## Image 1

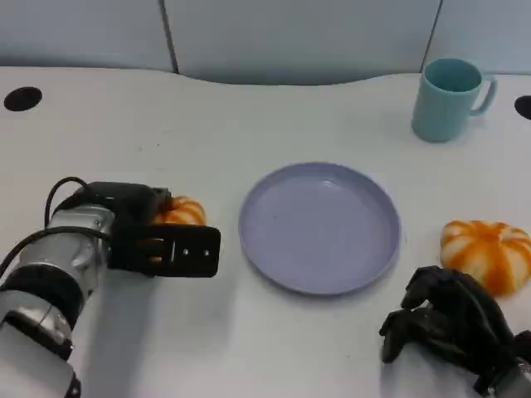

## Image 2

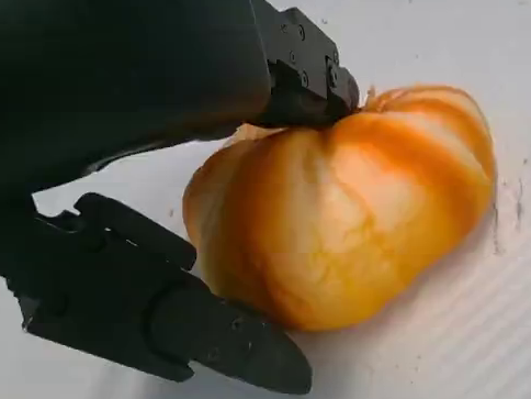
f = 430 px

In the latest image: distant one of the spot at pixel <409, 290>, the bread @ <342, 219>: spot at pixel <409, 290>
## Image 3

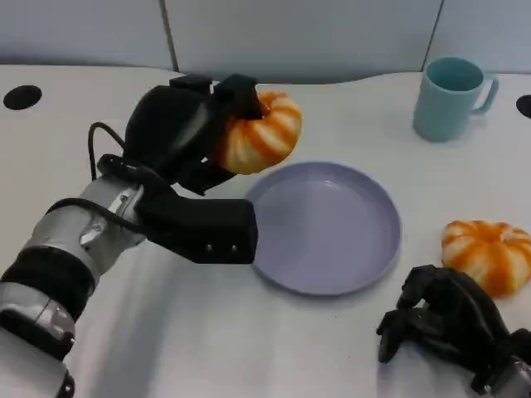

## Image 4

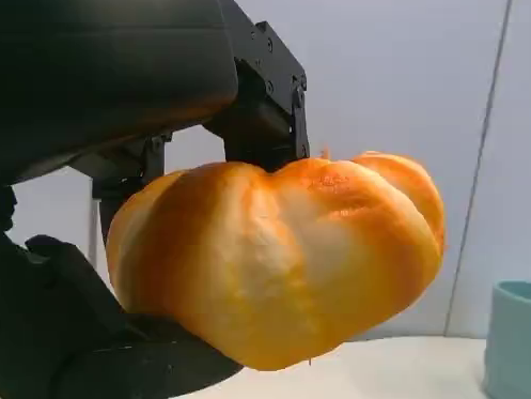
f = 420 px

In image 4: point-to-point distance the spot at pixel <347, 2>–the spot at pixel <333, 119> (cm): 10.1
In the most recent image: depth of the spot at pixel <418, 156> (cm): 41.6
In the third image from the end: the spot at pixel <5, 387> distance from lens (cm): 20.4
